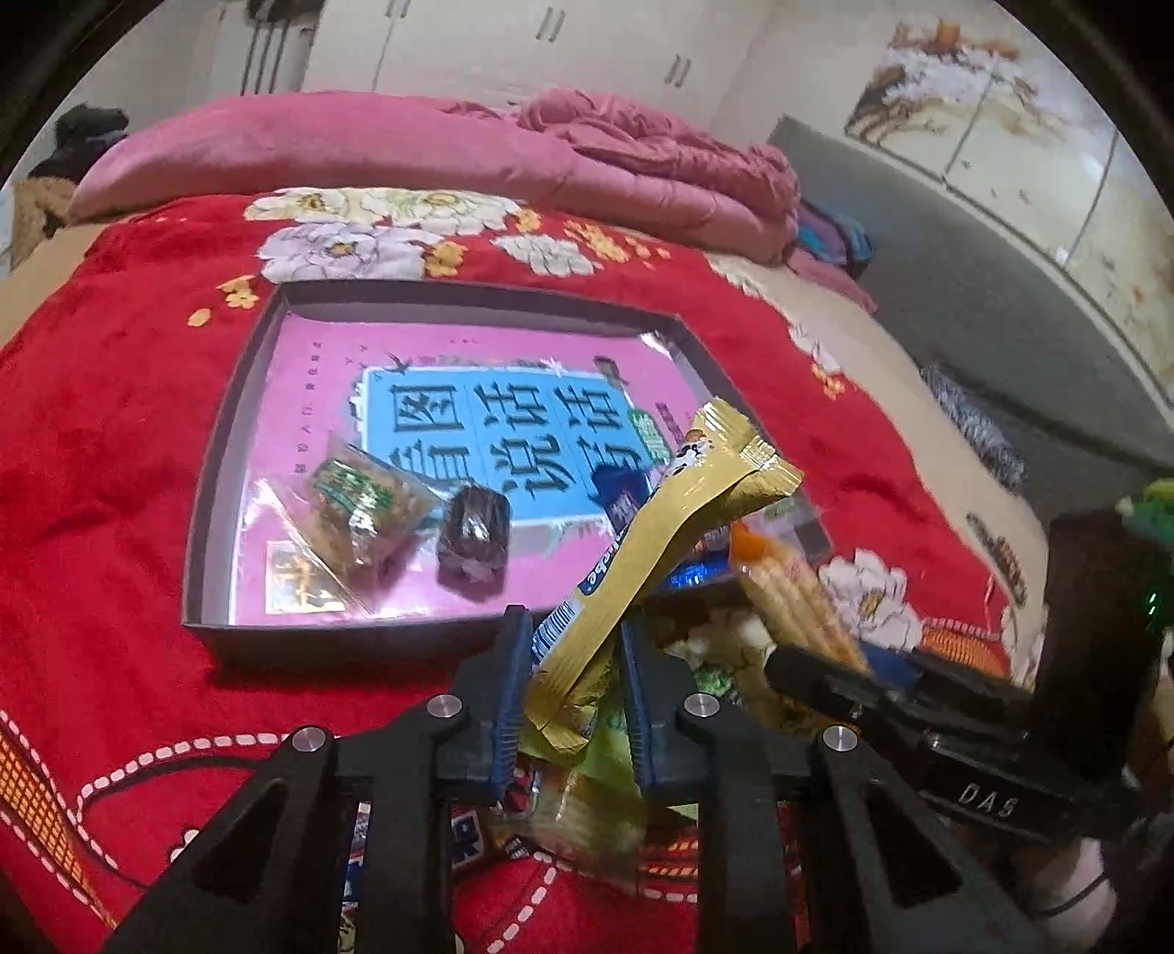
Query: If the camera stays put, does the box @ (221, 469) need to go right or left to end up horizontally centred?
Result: right
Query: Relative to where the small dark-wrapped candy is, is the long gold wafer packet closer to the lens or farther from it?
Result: closer
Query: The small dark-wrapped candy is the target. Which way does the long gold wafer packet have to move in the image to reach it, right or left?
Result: left
